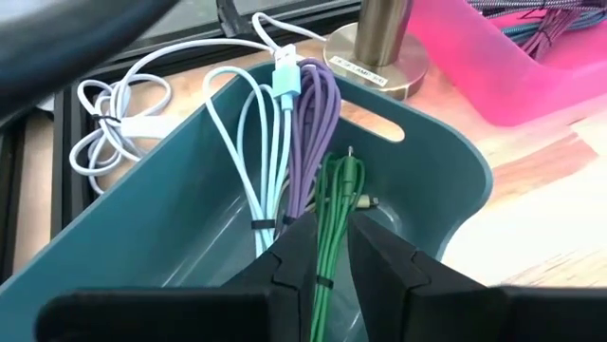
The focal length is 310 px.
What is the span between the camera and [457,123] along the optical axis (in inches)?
10.08

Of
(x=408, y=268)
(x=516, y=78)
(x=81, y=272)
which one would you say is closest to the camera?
(x=408, y=268)

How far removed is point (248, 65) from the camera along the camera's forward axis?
0.289 meters

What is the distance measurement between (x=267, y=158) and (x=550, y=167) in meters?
0.219

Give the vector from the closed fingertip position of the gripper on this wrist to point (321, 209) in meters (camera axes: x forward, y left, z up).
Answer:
(0.077, 0.000, -0.002)

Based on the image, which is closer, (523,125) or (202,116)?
(202,116)

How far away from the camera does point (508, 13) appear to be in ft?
1.007

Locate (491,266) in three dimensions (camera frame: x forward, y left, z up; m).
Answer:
(0.195, -0.119, -0.059)

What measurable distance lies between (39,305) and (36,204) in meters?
0.127

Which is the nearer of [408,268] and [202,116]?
[408,268]

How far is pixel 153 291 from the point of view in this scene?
0.036 m

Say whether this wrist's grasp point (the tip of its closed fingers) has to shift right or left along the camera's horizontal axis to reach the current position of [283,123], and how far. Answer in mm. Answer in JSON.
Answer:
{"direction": "left", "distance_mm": 22}

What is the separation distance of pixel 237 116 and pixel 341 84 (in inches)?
2.47

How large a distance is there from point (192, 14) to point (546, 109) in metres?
0.335

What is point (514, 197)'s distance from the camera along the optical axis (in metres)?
0.220

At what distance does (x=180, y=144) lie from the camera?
158mm

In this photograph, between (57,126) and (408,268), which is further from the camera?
(57,126)

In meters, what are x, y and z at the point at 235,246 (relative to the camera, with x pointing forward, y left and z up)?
(0.197, 0.045, -0.046)

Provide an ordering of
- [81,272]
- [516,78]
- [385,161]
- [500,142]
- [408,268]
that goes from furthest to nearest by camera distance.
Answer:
[500,142]
[516,78]
[385,161]
[81,272]
[408,268]

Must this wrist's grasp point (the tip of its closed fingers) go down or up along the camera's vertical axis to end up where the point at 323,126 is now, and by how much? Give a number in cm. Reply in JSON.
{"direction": "up", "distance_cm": 4.3}

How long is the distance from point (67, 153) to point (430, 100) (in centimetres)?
29.2

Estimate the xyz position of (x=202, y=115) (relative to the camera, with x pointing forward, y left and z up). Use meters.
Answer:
(0.160, 0.054, 0.031)

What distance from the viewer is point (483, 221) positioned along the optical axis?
0.692ft

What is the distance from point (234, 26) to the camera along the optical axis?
282mm

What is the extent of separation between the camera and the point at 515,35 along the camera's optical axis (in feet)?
0.953

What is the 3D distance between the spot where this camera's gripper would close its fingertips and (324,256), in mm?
64

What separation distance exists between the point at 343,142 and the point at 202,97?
5.62 inches
